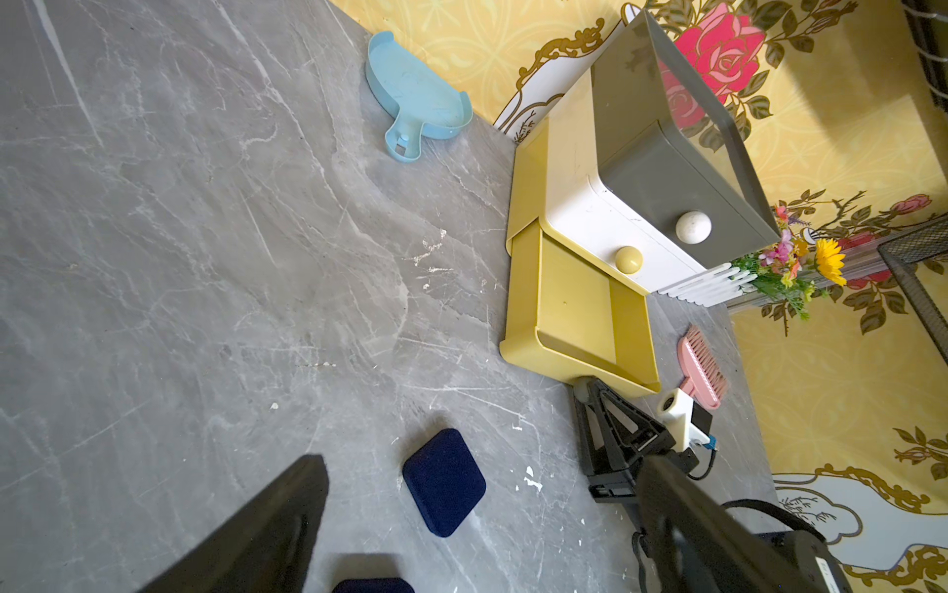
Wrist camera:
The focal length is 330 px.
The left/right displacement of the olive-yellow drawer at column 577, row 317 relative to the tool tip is 13.6 cm to the right.
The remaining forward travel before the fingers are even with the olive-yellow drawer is 31.8 cm.
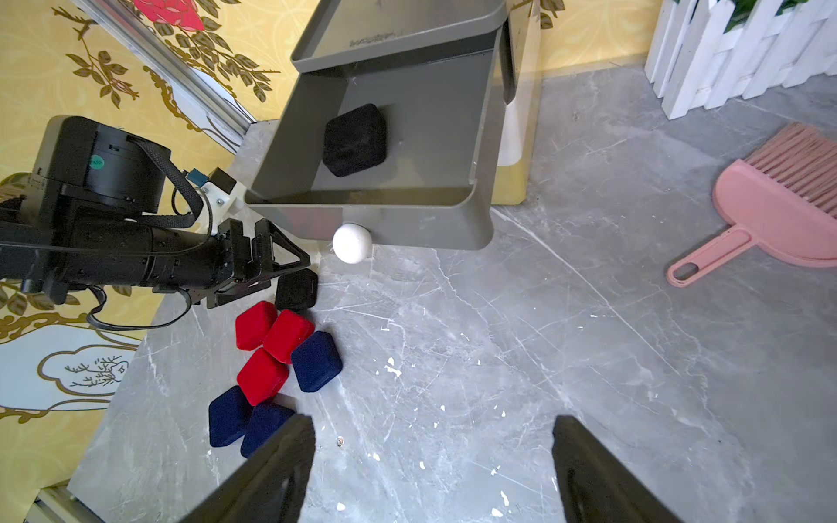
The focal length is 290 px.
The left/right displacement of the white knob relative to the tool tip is 5.6 cm to the left.
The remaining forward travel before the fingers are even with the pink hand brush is 22.4 cm.
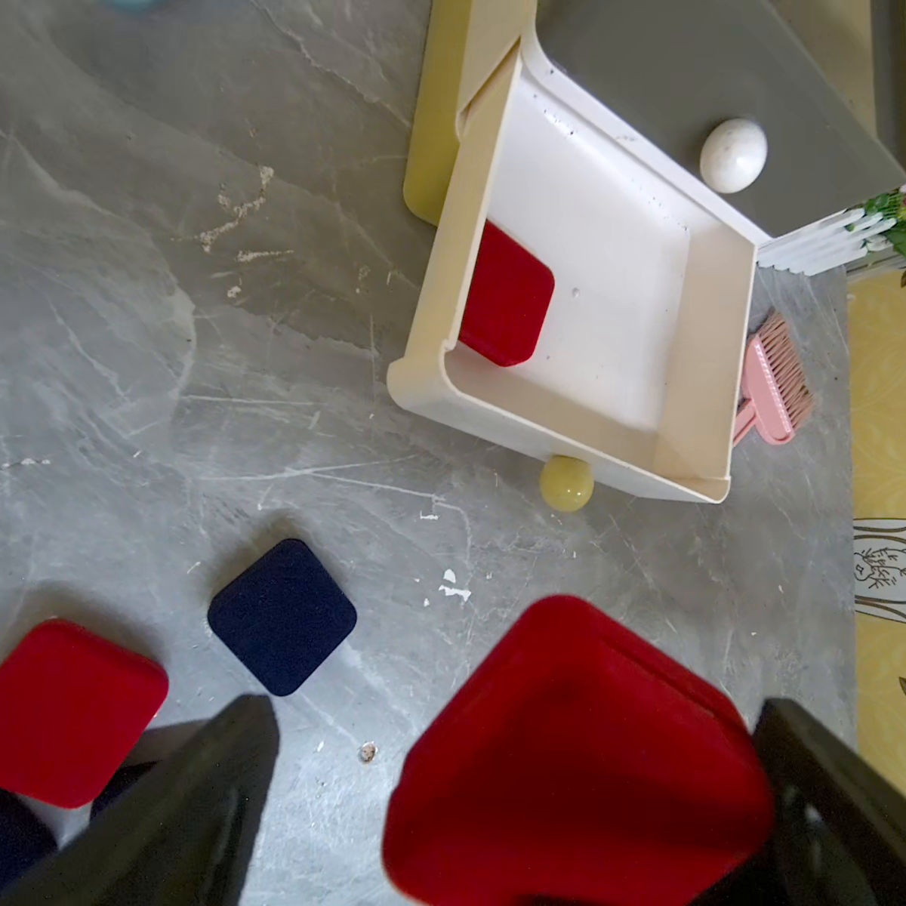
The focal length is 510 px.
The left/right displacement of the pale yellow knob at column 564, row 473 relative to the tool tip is 3.0 cm to the right.
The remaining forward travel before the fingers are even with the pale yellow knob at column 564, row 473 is 16.1 cm.
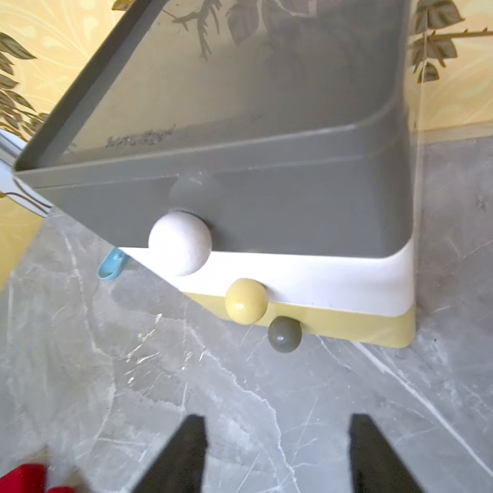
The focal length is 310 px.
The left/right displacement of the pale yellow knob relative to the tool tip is 1.8 cm to the left.
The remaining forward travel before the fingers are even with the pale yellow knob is 10.4 cm.
